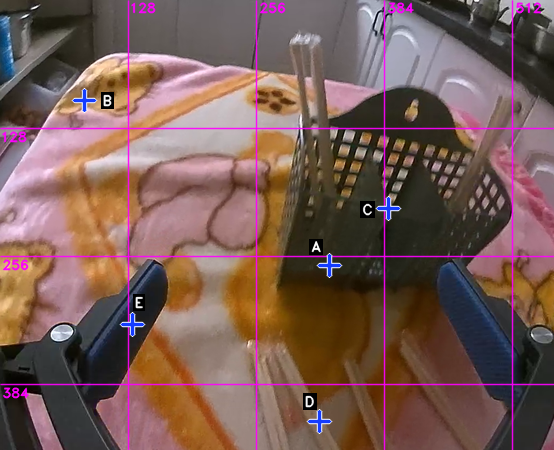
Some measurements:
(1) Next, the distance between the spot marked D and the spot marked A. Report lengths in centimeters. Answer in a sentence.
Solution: A string stretched from the spot marked D to the spot marked A would measure 12.7 cm.
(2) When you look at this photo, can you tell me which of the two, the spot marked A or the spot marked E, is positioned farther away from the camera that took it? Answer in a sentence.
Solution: Of the two, the spot marked A and the spot marked E, the farther is the spot marked A.
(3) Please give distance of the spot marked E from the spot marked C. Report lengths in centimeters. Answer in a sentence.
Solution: Going straight from the spot marked E to the spot marked C covers 17.6 cm.
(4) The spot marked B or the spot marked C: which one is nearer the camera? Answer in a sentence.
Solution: For the spot marked B versus the spot marked C, closer to the camera is the spot marked C.
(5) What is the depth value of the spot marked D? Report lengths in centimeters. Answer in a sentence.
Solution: Relative to the camera, the spot marked D sits at a depth of 20.9 cm.
